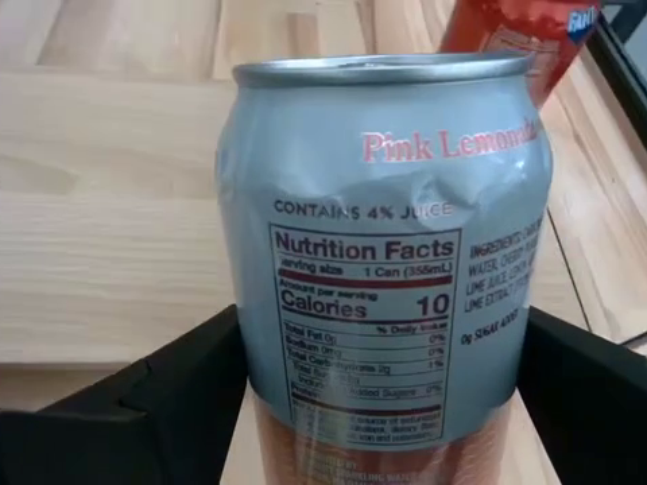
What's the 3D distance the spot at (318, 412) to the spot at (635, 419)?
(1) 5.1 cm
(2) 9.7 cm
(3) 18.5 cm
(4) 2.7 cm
(1)
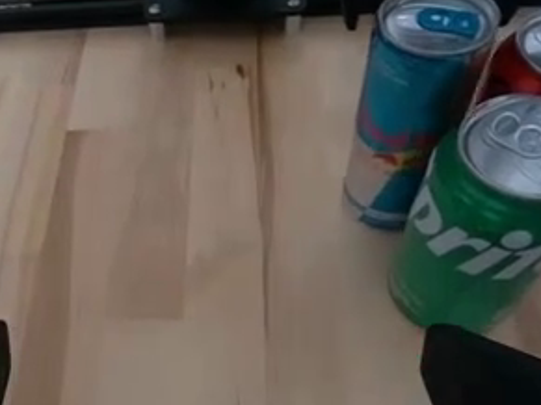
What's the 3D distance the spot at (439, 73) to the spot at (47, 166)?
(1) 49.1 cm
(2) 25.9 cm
(2)
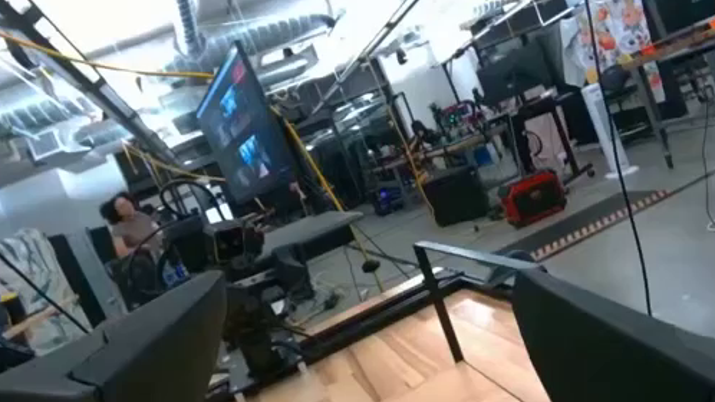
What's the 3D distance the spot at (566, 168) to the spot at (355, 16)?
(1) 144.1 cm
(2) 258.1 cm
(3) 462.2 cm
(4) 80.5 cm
(2)
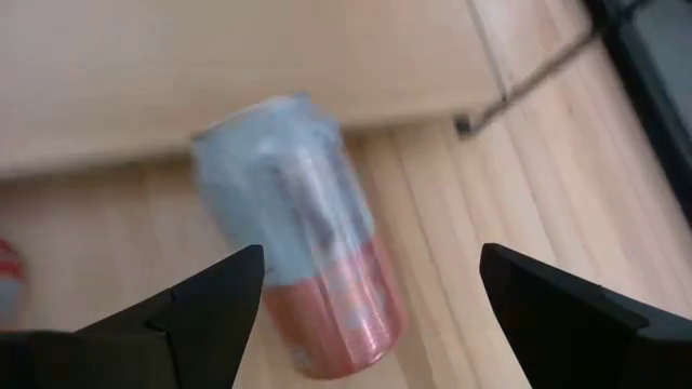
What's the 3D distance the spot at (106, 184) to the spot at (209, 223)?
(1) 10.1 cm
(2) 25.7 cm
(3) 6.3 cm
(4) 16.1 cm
(3)
